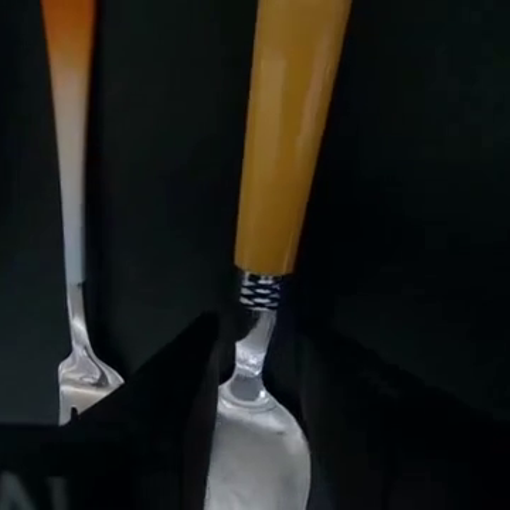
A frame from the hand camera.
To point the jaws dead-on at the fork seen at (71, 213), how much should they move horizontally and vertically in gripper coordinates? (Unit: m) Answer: 0.047 left, 0.028 up
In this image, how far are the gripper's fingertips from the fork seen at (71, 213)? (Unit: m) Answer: 0.056
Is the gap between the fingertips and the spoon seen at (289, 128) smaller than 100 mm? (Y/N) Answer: Y.
